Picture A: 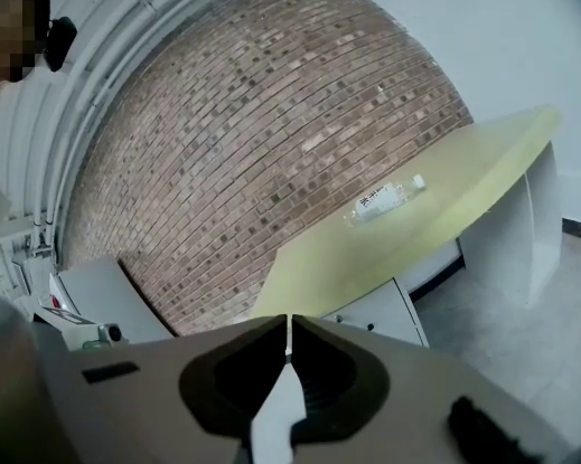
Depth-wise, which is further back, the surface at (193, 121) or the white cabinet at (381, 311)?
When the surface at (193, 121) and the white cabinet at (381, 311) are compared by camera distance, the farther is the surface at (193, 121).
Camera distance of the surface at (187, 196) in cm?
In camera coordinates, the surface at (187, 196) has a depth of 91.1 cm.
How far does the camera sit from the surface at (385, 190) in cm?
Seen from the camera, the surface at (385, 190) lies at a depth of 38.5 cm.
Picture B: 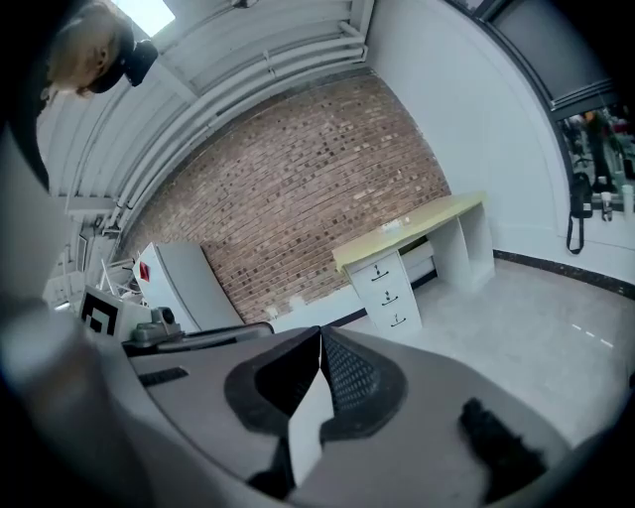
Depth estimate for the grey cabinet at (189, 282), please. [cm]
The grey cabinet at (189, 282) sits 110.1 cm from the camera.
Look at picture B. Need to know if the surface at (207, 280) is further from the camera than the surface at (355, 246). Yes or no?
Yes.
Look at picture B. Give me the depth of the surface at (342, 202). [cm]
The range from the camera to the surface at (342, 202) is 134.0 cm.
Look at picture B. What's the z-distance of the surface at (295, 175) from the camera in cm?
The distance between the lens and the surface at (295, 175) is 130.6 cm.
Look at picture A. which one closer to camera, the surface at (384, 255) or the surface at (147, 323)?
Looking at the surface at (384, 255) and the surface at (147, 323), what sits nearer the lens is the surface at (384, 255).
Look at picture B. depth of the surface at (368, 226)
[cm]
The surface at (368, 226) lies at roughly 136.8 cm from the camera.
